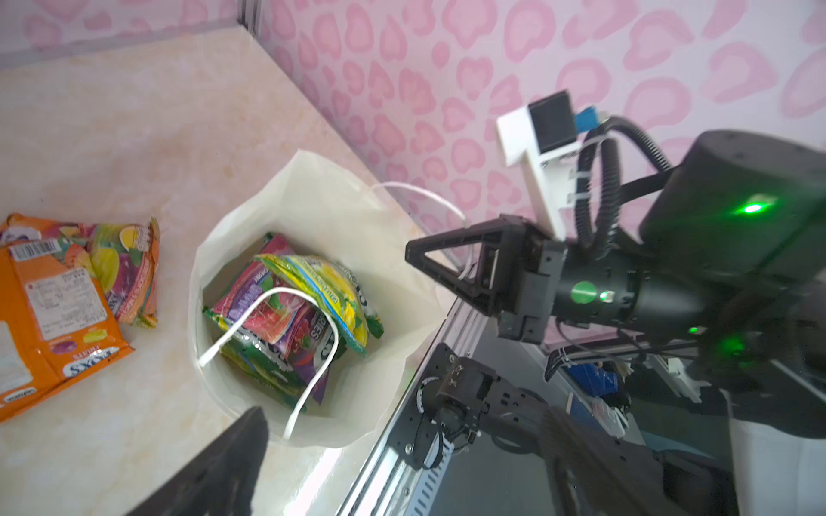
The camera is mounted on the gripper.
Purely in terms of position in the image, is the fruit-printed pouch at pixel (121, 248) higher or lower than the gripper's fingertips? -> higher
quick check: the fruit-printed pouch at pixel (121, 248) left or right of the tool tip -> left
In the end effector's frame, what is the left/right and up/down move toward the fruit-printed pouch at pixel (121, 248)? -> left 33.0 cm, down 5.7 cm
